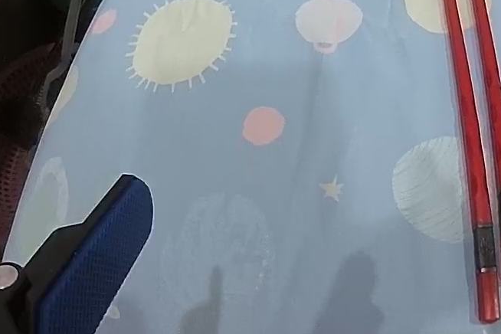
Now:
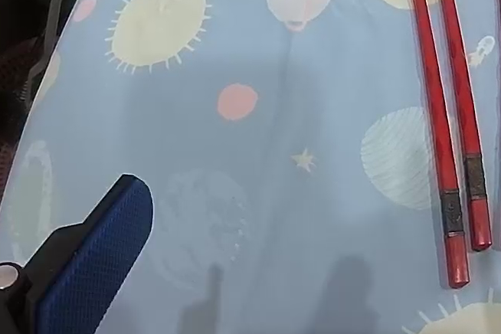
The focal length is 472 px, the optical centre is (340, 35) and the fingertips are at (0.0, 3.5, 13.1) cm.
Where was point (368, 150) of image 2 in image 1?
[399, 180]
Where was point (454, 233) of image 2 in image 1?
[486, 268]
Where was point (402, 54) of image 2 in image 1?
[435, 81]
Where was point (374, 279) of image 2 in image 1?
[400, 311]
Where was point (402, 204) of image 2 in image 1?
[433, 238]
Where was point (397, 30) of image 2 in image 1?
[431, 55]
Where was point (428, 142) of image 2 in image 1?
[462, 174]
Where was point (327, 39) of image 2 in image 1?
[358, 63]
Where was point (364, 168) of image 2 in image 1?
[394, 200]
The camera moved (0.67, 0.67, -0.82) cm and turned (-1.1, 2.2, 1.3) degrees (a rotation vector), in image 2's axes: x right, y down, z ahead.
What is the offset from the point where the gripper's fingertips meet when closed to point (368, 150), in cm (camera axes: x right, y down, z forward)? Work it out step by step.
Match in image 1: (399, 180)
Lens distortion: too large to triangulate
Depth ≈ 19.8 cm
Right of the camera = (x − centre x) × depth ÷ focal length = (368 − 340) × 19.8 ÷ 472 = 1.2 cm
Down from the camera = (y − centre y) × depth ÷ focal length = (150 − 35) × 19.8 ÷ 472 = 4.8 cm
Offset = (right, down, depth) − fingertips = (1.2, 4.8, 19.8) − (0.0, 3.5, 13.1) = (1.2, 1.3, 6.7) cm
Would the fingertips close on that exact spot? no
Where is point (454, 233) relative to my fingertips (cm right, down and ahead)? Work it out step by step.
Match in image 1: (486, 268)
Lens distortion: too large to triangulate
Depth ≈ 17.0 cm
Right of the camera ≈ 4.5 cm
Down from the camera ≈ 7.8 cm
Offset = (right, down, depth) − fingertips = (4.5, 7.8, 17.0) − (0.0, 3.5, 13.1) = (4.5, 4.3, 3.9) cm
Would the fingertips close on that exact spot? no
